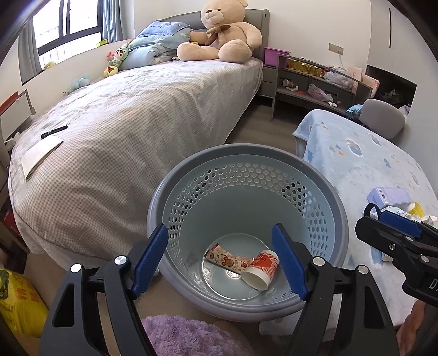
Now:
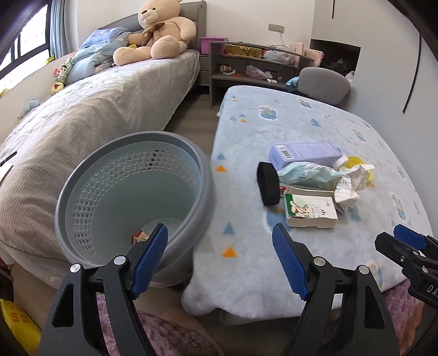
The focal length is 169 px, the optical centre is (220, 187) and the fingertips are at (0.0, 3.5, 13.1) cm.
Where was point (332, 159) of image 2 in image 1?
[406, 205]
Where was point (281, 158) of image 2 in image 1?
[381, 202]
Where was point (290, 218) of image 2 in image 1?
[385, 256]
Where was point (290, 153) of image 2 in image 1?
[385, 197]
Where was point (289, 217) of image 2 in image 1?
[384, 255]
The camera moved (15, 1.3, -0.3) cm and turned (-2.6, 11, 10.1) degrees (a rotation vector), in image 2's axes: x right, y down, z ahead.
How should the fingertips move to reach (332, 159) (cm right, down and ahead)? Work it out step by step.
Match in image 1: (406, 205)
Lens distortion: too large to triangulate
Estimated depth ≈ 26.7 cm
Right of the camera ≈ 21.4 cm
Down from the camera ≈ -5.2 cm
Offset = (right, down, depth) - fingertips = (21.4, -5.2, 26.7) - (0.0, 3.5, 13.1) = (21.4, -8.7, 13.6) cm
Would the fingertips close on that exact spot? no
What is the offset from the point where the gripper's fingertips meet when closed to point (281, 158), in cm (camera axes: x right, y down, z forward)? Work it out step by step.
Match in image 1: (381, 202)
Lens distortion: too large to triangulate
Estimated depth ≈ 24.9 cm
Right of the camera ≈ 9.5 cm
Down from the camera ≈ -4.4 cm
Offset = (right, down, depth) - fingertips = (9.5, -4.4, 24.9) - (0.0, 3.5, 13.1) = (9.5, -7.9, 11.8) cm
Would the fingertips close on that exact spot? no
